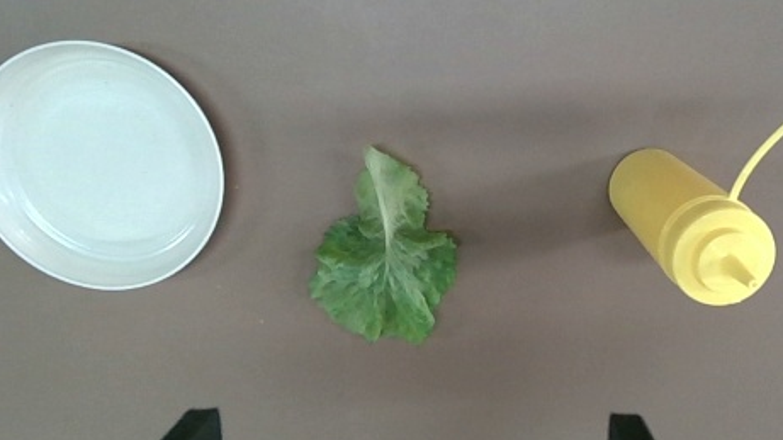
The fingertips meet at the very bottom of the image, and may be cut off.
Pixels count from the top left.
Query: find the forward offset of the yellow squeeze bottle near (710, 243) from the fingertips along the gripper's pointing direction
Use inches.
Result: about 8.2 in
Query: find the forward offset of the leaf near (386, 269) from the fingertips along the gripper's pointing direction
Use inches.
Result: about 14.5 in
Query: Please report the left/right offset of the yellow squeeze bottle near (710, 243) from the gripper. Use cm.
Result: right by 15.2 cm
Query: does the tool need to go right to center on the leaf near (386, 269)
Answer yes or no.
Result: no
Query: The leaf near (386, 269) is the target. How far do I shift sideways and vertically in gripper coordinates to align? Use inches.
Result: left by 1.9 in, then down by 1.8 in
